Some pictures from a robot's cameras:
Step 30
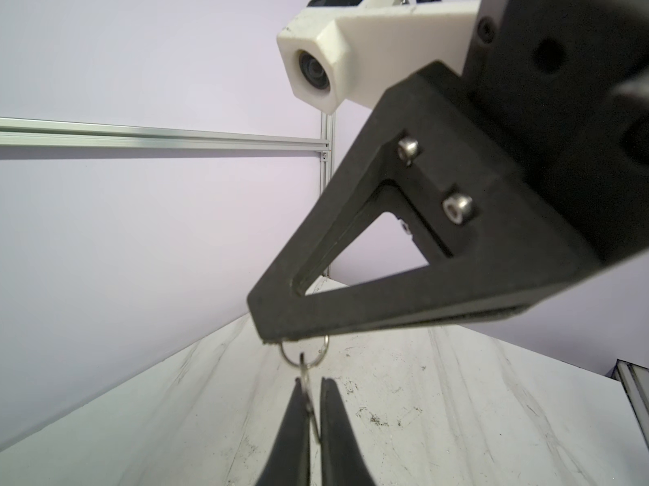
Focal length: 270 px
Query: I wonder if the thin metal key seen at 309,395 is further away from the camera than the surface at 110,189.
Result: no
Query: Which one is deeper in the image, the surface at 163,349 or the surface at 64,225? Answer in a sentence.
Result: The surface at 163,349 sits farther back.
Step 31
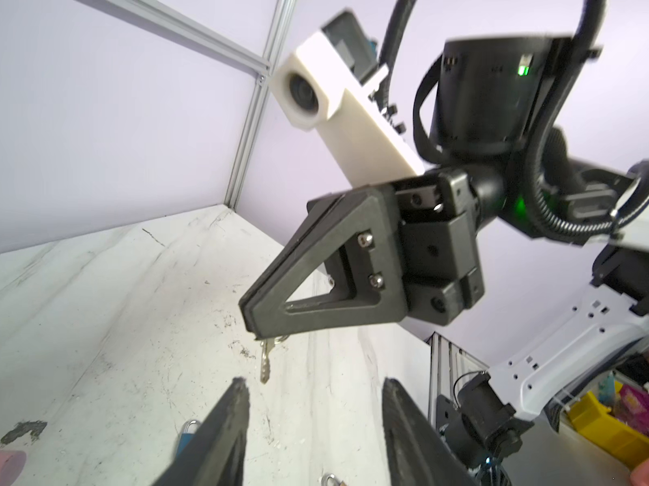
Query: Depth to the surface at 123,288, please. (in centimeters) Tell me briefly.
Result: Looks like 45.7 cm.
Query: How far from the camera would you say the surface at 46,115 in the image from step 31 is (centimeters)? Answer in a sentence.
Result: That's 39.6 cm.
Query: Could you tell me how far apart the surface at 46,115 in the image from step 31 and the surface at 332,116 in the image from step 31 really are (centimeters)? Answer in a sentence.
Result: The distance is about 50.3 cm.
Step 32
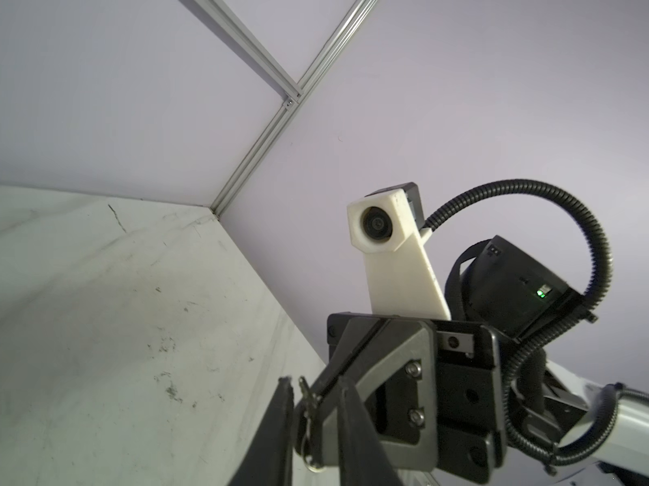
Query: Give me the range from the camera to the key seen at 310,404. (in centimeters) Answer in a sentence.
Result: The camera is 10.6 cm from the key seen at 310,404.
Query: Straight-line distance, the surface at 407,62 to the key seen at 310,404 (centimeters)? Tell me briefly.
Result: About 73.0 cm apart.
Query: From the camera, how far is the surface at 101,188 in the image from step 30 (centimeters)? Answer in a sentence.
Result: Its depth is about 41.4 cm.
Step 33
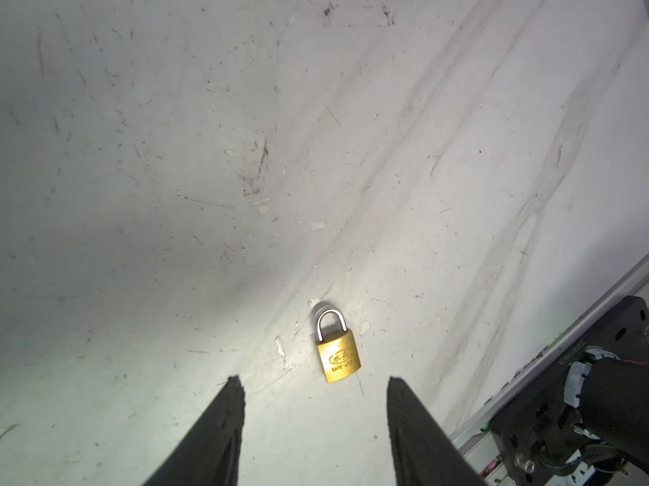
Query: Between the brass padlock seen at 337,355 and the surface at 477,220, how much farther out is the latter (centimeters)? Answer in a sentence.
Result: That's about 4.5 cm.
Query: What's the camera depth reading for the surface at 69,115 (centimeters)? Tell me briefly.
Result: Somewhere near 13.7 cm.
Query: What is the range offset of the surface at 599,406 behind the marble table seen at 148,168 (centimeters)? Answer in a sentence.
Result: The surface at 599,406 sits 7.0 cm further back.
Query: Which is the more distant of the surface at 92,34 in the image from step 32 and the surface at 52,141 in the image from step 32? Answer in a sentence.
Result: That would be the surface at 52,141 in the image from step 32.
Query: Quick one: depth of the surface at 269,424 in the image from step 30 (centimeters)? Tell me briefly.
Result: 41.4 cm or so.
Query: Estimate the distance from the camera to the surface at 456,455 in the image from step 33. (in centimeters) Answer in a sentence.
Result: I'd estimate 6.4 cm.
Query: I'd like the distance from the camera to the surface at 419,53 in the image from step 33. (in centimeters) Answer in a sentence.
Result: The depth is 19.9 cm.
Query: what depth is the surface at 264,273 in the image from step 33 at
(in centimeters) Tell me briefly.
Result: 16.9 cm, roughly.
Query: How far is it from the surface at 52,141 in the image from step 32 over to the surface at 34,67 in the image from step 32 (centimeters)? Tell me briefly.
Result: Looks like 10.9 cm.
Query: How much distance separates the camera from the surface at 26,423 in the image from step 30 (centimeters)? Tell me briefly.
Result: About 40.0 cm.
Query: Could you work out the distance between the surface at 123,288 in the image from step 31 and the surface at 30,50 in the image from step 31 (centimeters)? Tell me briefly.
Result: Roughly 33.1 cm in a straight line.
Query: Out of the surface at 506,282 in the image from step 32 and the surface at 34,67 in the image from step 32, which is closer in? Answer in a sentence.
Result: The surface at 506,282 in the image from step 32 is closer to the camera.
